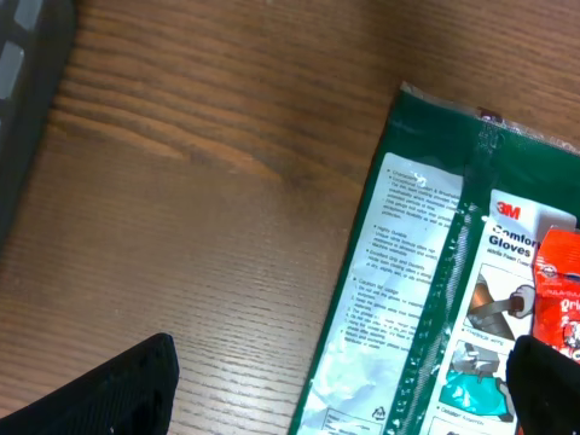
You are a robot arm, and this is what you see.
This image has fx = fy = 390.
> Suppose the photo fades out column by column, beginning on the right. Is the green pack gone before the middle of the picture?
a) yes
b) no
a)
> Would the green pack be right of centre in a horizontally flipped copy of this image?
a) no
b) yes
a)
